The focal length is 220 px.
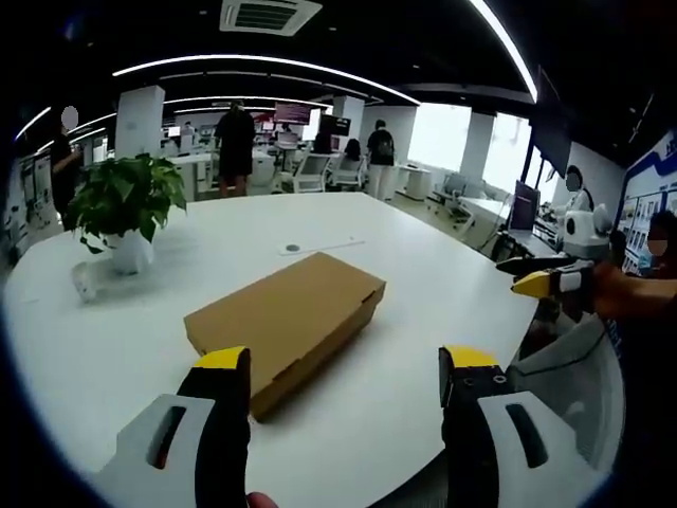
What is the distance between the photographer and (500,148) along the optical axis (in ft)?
12.20

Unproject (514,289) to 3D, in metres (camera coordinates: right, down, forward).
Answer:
(0.192, 0.042, 0.201)

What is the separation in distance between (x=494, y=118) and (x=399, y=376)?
566.2cm

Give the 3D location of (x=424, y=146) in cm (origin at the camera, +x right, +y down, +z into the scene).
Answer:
(204.3, -276.7, 512.7)

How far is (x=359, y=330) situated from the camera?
0.39 meters

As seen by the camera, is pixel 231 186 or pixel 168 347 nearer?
pixel 168 347

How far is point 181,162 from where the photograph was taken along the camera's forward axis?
2240 millimetres

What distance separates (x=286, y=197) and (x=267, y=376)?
1001mm

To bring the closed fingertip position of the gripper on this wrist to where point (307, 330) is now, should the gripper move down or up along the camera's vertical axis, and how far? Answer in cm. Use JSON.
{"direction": "down", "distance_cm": 4.9}

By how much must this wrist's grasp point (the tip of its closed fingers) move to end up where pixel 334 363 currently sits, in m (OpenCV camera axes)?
(-0.016, 0.128, 0.205)

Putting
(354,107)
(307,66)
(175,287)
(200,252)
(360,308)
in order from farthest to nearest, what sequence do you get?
(354,107), (307,66), (200,252), (175,287), (360,308)

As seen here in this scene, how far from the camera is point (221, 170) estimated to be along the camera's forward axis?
93.01 inches

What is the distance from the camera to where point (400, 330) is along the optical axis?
414 mm

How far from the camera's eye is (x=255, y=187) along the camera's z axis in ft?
9.76

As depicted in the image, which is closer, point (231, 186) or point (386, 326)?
point (386, 326)

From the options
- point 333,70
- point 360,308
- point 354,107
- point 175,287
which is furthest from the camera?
point 354,107

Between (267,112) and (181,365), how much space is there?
22.738 ft

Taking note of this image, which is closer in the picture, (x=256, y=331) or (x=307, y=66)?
(x=256, y=331)

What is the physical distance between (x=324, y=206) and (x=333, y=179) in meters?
2.57

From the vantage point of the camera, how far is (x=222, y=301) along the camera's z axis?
286 mm

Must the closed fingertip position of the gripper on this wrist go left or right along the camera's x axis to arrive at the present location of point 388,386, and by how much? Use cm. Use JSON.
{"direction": "right", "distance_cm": 6.9}

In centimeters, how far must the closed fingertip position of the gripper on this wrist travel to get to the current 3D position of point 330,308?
19.3

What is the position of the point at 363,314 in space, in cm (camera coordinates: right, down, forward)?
(2.8, 10.3, 36.2)

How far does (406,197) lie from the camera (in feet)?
16.40

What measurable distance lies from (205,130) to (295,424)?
6997 mm

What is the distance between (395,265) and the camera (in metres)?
0.64

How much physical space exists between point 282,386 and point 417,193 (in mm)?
5066
